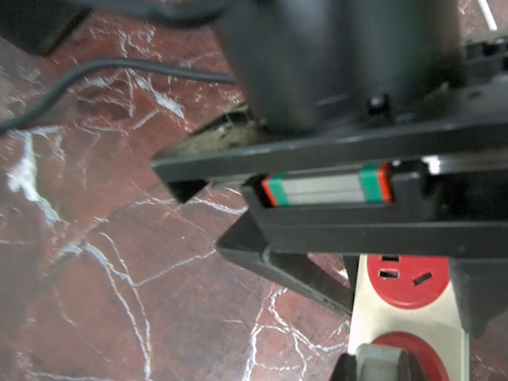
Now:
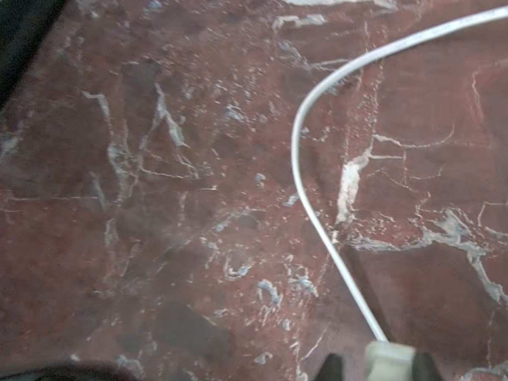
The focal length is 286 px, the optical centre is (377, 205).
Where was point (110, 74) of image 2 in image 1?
out of view
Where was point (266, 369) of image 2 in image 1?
hidden
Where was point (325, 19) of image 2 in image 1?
out of view
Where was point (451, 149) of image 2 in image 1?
out of view
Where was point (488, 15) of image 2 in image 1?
out of view
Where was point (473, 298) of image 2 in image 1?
out of view
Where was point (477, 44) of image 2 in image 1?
out of view
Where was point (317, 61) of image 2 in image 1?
out of view
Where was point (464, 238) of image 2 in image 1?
out of view
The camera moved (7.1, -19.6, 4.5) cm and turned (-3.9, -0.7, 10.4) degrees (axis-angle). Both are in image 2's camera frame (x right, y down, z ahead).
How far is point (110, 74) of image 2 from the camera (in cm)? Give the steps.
Same point in image 1: out of view, so can't triangulate
Depth ≈ 21.6 cm
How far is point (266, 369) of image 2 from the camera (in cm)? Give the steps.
Same point in image 1: hidden, so can't triangulate
Depth ≈ 14.6 cm
